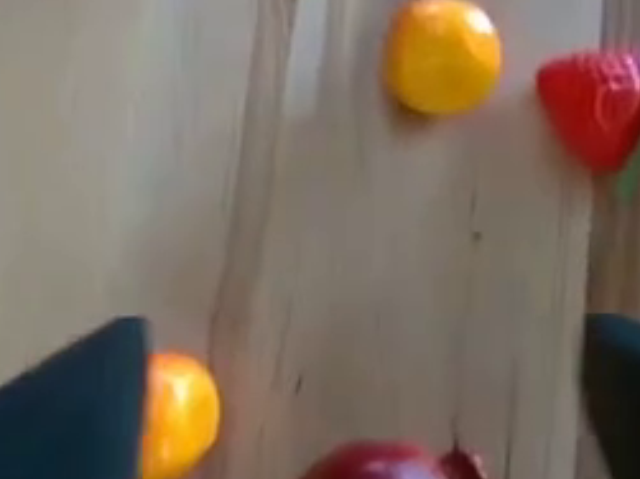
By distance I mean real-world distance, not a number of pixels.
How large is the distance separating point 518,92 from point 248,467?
0.126 metres

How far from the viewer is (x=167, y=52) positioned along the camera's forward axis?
0.236m

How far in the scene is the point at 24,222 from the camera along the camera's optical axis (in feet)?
0.751

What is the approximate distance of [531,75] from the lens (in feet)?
0.766

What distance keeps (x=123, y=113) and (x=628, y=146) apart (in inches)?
5.40

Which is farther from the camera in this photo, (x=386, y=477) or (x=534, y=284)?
(x=534, y=284)

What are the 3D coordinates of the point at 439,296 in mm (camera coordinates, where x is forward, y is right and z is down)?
(224, 32, 15)

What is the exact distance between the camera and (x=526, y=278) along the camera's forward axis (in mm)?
224

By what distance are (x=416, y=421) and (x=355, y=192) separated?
0.208 ft

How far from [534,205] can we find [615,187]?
0.023 m

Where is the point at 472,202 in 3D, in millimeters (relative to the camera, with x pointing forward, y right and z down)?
(228, 42, -10)

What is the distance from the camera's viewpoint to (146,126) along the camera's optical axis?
0.233 metres

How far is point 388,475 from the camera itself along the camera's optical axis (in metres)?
0.181

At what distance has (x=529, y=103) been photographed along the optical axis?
0.761ft

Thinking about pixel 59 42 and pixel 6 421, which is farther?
pixel 59 42

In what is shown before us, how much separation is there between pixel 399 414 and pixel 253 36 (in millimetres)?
113

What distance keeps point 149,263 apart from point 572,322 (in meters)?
0.115

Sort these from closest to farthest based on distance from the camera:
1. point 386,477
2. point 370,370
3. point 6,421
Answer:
1. point 6,421
2. point 386,477
3. point 370,370

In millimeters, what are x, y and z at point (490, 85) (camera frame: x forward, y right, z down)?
(217, 45, -41)

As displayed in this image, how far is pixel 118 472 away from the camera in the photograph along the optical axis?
9.1cm

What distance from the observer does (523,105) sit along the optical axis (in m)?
0.232

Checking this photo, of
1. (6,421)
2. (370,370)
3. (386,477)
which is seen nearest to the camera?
(6,421)
